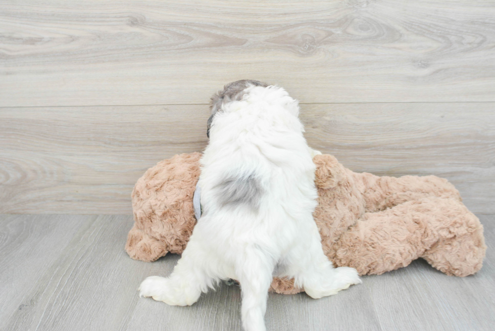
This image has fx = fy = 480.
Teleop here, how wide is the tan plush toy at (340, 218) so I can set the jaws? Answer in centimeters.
My estimate is 15.9 centimeters.

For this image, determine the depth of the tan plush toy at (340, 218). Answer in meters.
0.544 meters or so.

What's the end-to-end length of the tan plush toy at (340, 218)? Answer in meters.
I'd put the tan plush toy at (340, 218) at 0.400 meters.

